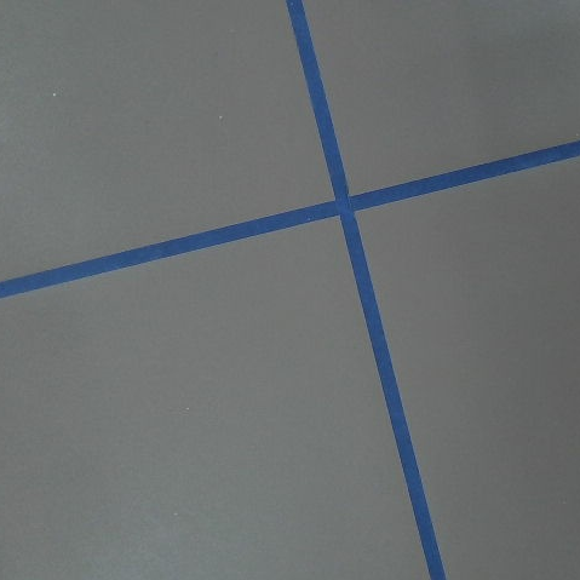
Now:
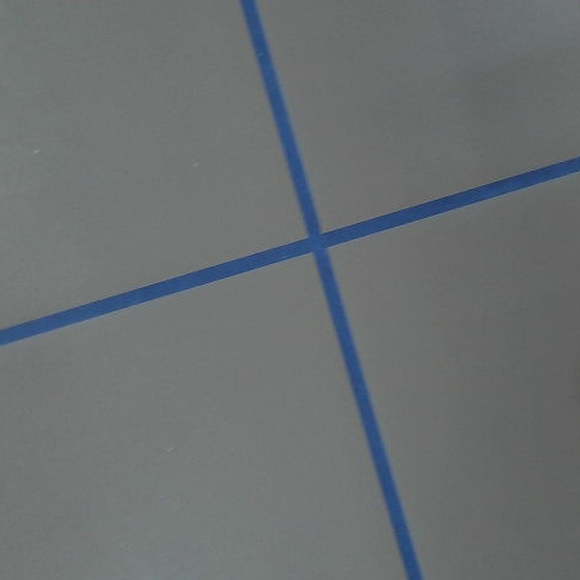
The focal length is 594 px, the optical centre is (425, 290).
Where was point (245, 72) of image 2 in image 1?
[278, 22]
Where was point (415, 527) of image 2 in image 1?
[431, 502]
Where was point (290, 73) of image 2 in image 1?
[324, 25]
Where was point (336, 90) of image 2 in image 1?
[372, 45]
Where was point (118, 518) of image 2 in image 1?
[130, 477]
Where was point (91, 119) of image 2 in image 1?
[116, 64]
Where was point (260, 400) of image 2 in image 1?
[279, 364]
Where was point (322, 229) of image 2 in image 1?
[350, 192]
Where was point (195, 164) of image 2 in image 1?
[222, 116]
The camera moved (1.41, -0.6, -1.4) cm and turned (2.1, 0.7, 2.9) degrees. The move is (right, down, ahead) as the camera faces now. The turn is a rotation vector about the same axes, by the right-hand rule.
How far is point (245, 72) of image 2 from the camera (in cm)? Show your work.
Same point in image 1: (278, 22)
Lens distortion: small
With the camera's turn undone = (278, 22) rotated by (-2.1, -0.7, -2.9) degrees = (260, 55)
Disparity in y = 55 - 72 = -17 px
Pixels from centre = 55 - 290 = -235 px
Depth = (focal length * move down - pixels from centre * move ahead) / disparity = (594 * (-0.6) - (-235) * (-1.4)) / (-17) = (-356.4 - 329) / (-17) = -685.4 / (-17) = 40.3 cm
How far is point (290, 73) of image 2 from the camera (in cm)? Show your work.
Same point in image 1: (324, 25)
Lens distortion: small
With the camera's turn undone = (324, 25) rotated by (-2.1, -0.7, -2.9) degrees = (306, 56)
Disparity in y = 56 - 73 = -17 px
Pixels from centre = 56 - 290 = -234 px
Depth = (focal length * move down - pixels from centre * move ahead) / disparity = (594 * (-0.6) - (-234) * (-1.4)) / (-17) = (-356.4 - 327.6) / (-17) = -684 / (-17) = 40.2 cm
